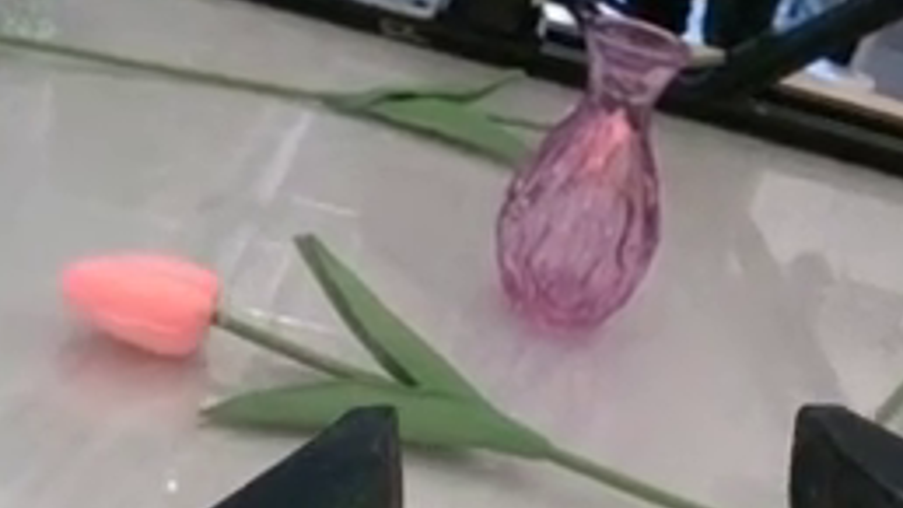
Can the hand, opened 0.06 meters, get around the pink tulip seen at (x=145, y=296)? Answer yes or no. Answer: yes
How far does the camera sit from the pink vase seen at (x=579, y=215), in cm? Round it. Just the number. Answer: 40
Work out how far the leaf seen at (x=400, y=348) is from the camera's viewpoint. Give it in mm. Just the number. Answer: 350
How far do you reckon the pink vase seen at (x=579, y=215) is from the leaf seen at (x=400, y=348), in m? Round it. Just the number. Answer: 0.09
